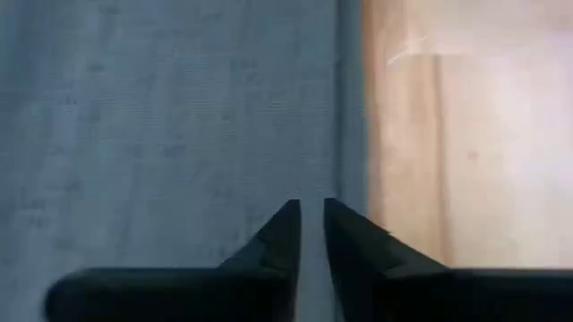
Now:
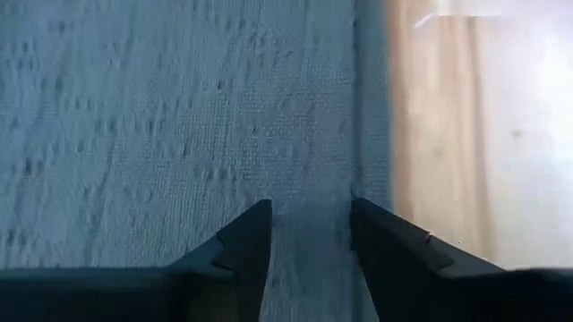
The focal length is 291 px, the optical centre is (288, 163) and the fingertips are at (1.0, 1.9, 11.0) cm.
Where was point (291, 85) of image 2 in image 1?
[284, 116]
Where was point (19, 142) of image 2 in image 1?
[63, 165]
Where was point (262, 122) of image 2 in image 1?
[262, 147]
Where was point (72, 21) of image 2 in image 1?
[102, 64]
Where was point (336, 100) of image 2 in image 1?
[321, 129]
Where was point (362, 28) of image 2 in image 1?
[342, 67]
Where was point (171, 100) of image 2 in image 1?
[186, 129]
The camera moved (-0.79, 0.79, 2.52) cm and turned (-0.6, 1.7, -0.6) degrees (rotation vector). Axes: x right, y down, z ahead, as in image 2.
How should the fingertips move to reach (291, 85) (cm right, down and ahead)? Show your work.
In image 1: (284, 116)
Lens distortion: small
With the camera's turn undone = (284, 116) rotated by (0.6, -1.7, 0.6) degrees = (276, 113)
Shift in y = 113 - 85 = 28 px
Pixels from centre = 113 - 163 = -50 px
Depth = (focal length * move down - pixels from centre * move ahead) / shift = (291 * 0.79 - (-50) * 2.52) / 28 = (229.89 - (-126)) / 28 = 355.89 / 28 = 12.7 cm
Right of the camera = (x - centre x) * depth / focal length = (291 - 288) * 12.7 / 291 = 0.1 cm
Down from the camera = (y - centre y) * depth / focal length = (85 - 163) * 12.7 / 291 = -3.4 cm
Offset = (right, down, depth) - fingertips = (0.1, -3.4, 12.7) - (1.0, 1.9, 11.0) = (-0.9, -5.3, 1.7) cm
If I closed now, would that point be between the fingertips? no
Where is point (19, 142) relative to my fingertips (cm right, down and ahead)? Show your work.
In image 1: (63, 165)
Lens distortion: small
With the camera's turn undone = (63, 165) rotated by (0.6, -1.7, 0.6) degrees = (49, 160)
Shift in x = 49 - 19 = 30 px
Pixels from centre = 49 - 288 = -239 px
Depth = (focal length * move right - pixels from centre * move ahead) / shift = (291 * (-0.79) - (-239) * 2.52) / 30 = (-229.89 - (-602.28)) / 30 = 372.39 / 30 = 12.4 cm
Right of the camera: about -11.7 cm
Down from the camera: about -0.9 cm
Offset = (right, down, depth) - fingertips = (-11.7, -0.9, 12.4) - (1.0, 1.9, 11.0) = (-12.7, -2.8, 1.4) cm
If I closed now, would that point be between the fingertips? no
